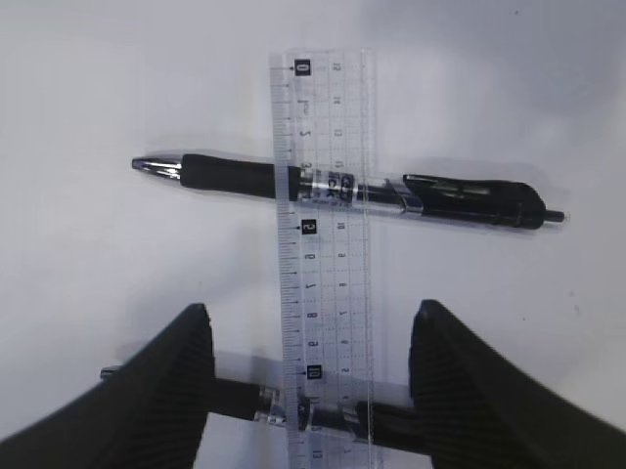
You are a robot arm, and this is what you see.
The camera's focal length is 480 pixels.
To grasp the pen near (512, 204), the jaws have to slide right.
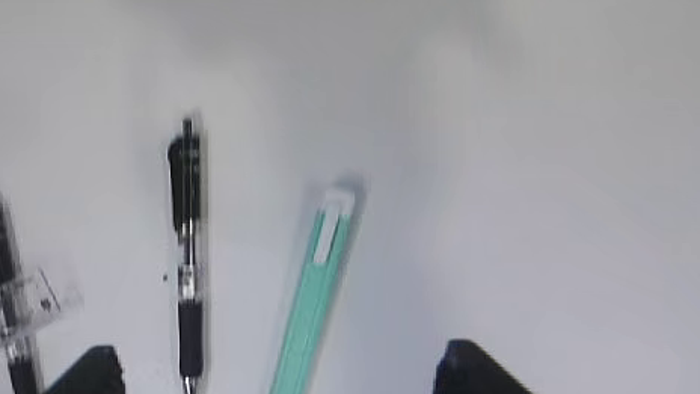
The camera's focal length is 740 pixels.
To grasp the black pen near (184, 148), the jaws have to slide left.
